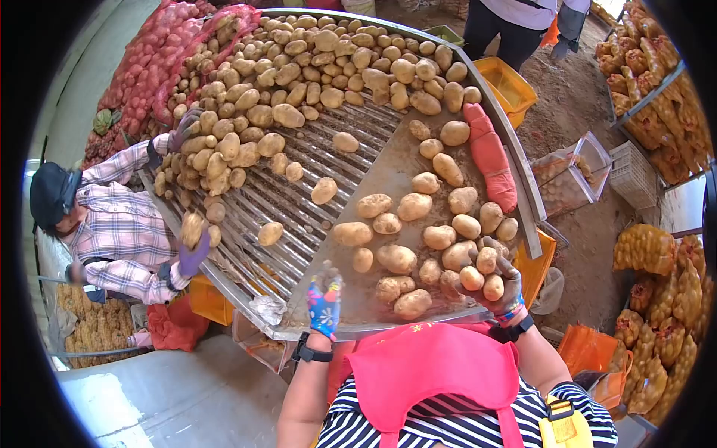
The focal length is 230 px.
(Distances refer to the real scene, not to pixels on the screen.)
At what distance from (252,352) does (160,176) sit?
0.839 metres

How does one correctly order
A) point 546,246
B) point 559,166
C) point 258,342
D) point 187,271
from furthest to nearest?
point 258,342 > point 559,166 > point 546,246 > point 187,271

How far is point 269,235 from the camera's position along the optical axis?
0.538 metres

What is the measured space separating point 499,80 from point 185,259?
1.330m

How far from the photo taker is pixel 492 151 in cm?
47.7

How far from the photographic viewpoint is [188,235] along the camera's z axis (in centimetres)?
39.9

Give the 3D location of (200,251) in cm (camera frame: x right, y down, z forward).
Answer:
(-42.8, 6.8, 45.5)

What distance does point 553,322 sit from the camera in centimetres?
110.9

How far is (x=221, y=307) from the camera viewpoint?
905 millimetres

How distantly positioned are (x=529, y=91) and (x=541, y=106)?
3.144ft

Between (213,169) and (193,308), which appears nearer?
(213,169)

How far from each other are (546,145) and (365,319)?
1.711 metres

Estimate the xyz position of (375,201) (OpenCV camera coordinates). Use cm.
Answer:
(0.9, -5.0, 50.6)

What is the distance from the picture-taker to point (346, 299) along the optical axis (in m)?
0.552

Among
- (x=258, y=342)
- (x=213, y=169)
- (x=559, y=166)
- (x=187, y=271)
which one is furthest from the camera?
(x=258, y=342)

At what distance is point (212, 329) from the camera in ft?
4.440

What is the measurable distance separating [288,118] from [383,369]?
2.058 feet

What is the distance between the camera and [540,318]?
1.120m

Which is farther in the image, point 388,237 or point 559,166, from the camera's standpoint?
point 559,166

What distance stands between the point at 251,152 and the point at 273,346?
2.909ft

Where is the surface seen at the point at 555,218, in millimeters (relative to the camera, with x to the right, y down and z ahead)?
(1239, -36, 1181)

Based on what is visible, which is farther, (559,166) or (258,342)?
(258,342)

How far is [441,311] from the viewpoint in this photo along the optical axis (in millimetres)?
516
